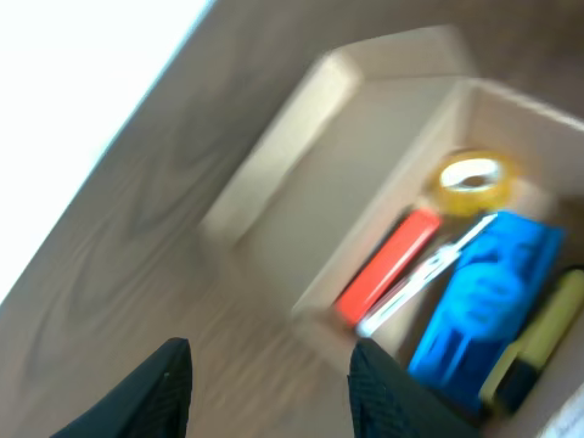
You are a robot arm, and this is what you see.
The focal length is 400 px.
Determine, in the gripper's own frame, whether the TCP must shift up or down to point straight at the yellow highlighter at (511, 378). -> Go down.
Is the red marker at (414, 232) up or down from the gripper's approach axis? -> The gripper should go down.
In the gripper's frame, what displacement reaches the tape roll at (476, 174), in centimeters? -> Measured from the fingertips in gripper coordinates, the tape roll at (476, 174) lies 16.1 cm to the right, 2.9 cm down and 21.6 cm forward.
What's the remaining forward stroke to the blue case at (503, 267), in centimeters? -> 17.3 cm from the fingertips.
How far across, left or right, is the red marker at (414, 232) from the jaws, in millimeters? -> About 111 mm to the right, I think.
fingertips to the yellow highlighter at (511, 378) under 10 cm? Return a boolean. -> False
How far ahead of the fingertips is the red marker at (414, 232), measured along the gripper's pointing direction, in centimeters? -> Around 19.1 cm to go.
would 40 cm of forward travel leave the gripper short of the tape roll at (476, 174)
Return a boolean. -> False
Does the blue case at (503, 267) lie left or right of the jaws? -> Easy: right.
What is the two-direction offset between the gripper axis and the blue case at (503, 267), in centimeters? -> Move the gripper 17.4 cm to the right and 8.6 cm down.
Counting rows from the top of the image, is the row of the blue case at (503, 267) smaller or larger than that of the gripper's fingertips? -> The row number is smaller for the blue case at (503, 267).
